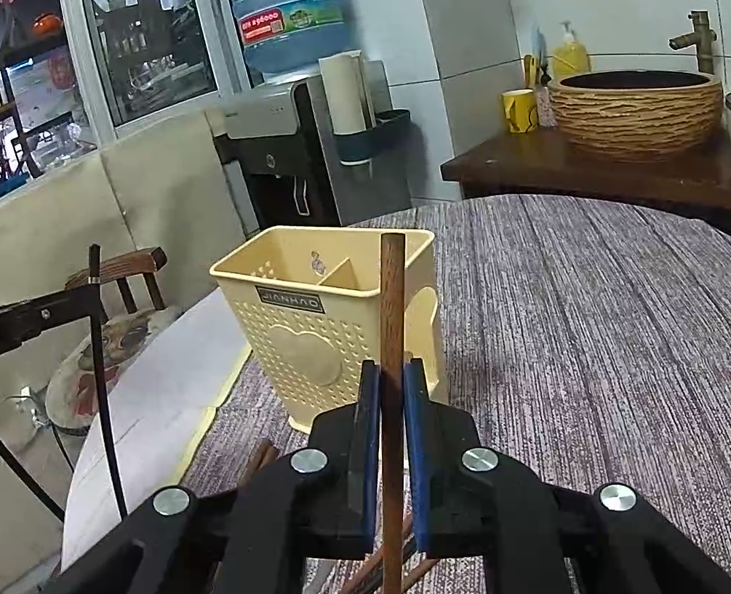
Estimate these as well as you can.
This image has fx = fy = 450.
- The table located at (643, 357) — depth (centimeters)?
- About 32.2 centimeters from the camera.
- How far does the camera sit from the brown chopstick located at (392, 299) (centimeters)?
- Depth: 12.1 centimeters.
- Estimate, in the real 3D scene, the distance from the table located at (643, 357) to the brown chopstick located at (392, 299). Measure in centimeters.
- Just about 30.6 centimeters.
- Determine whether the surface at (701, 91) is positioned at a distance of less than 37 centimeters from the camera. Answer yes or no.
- no
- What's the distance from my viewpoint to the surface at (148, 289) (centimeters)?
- 88.1 centimeters.
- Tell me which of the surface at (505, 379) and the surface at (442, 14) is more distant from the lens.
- The surface at (442, 14).
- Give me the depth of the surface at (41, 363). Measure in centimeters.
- Roughly 86.6 centimeters from the viewpoint.
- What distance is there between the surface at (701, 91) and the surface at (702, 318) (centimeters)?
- Around 51.0 centimeters, point to point.
